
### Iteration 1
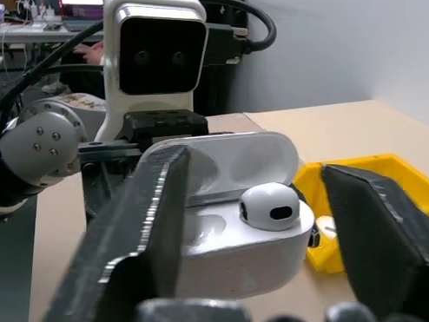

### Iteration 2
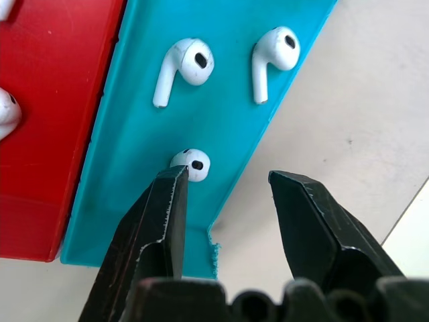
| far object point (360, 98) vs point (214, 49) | point (360, 98) |
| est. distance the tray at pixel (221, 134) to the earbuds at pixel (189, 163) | 2.2 cm |
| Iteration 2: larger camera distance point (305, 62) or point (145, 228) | point (305, 62) |
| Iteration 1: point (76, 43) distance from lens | 21.5 cm |
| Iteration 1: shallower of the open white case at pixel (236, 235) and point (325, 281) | the open white case at pixel (236, 235) |
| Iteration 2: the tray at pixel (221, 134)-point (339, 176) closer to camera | the tray at pixel (221, 134) |
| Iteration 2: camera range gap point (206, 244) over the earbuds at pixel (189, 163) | 2.9 cm |
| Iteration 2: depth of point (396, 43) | 13.3 cm |
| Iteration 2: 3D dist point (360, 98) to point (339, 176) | 5.0 cm |
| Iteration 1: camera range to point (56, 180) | 25.5 cm |
